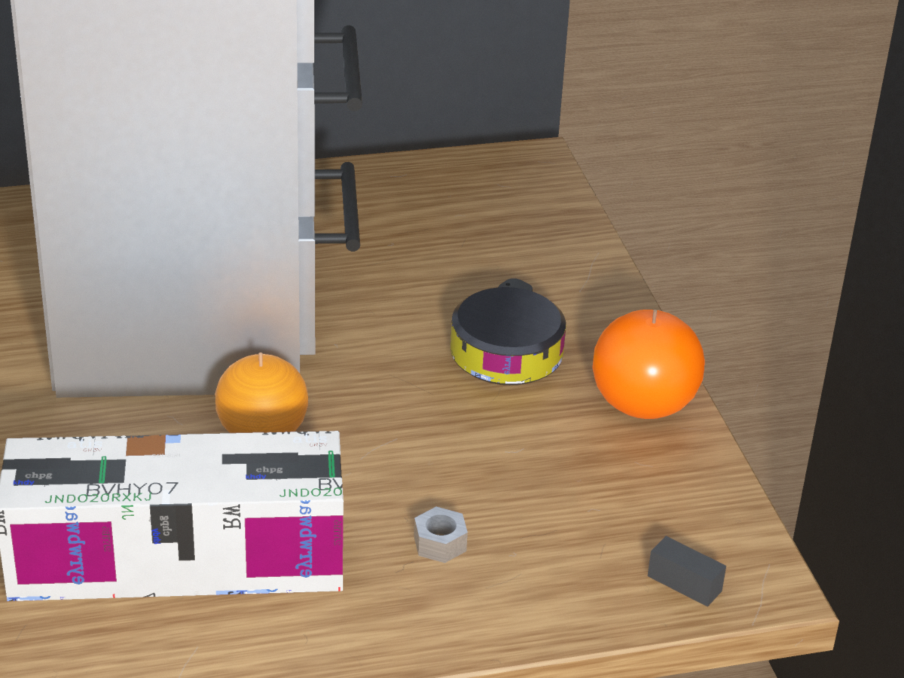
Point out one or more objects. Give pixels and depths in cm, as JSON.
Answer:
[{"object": "block", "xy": [686, 571], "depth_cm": 121.0}, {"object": "box", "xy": [171, 515], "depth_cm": 116.1}]

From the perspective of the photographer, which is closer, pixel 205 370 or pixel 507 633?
pixel 507 633

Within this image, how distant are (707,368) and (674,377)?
4.443 feet

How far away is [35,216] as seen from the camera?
127.9 cm

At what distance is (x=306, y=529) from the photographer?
1177 mm

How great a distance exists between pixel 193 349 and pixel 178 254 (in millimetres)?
81

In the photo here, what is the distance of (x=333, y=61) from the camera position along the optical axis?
164.2 cm

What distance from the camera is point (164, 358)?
1.348 m

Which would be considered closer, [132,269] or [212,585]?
[212,585]

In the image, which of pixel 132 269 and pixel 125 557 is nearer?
pixel 125 557

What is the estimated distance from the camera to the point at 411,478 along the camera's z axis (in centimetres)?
130.4

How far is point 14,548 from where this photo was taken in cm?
116.6

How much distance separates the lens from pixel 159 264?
4.265 feet

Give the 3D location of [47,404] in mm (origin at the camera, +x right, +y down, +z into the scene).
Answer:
(-290, 47, 1353)

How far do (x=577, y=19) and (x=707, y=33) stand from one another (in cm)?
24.3

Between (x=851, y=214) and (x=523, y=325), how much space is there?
1728mm

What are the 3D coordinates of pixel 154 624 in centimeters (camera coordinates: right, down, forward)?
(-18.6, 17.8, 118.1)

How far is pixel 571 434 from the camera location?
4.430 feet
